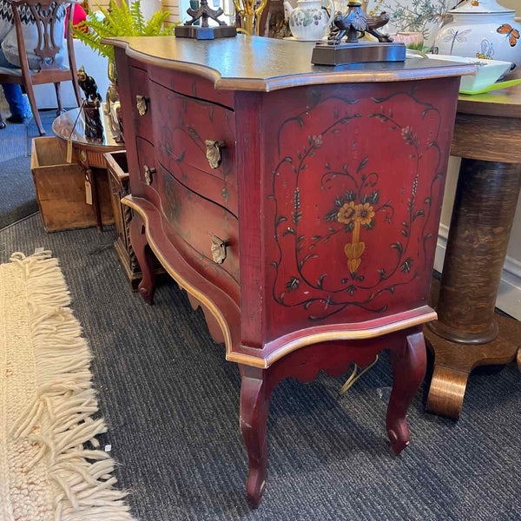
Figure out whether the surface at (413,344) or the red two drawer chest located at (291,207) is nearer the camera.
red two drawer chest located at (291,207)
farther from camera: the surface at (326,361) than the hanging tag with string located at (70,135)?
no
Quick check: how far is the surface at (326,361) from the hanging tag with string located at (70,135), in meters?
1.551
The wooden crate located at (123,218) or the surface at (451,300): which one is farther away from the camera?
wooden crate located at (123,218)
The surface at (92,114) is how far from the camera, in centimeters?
282.5
